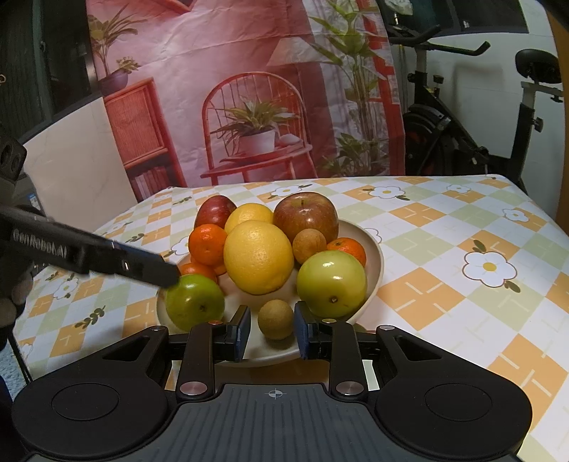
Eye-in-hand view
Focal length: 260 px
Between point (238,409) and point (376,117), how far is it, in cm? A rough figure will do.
126 cm

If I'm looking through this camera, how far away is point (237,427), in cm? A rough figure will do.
5 cm

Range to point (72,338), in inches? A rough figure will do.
9 in

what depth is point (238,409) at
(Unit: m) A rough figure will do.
0.05 m

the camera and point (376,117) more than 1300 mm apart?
No

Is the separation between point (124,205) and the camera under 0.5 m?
No

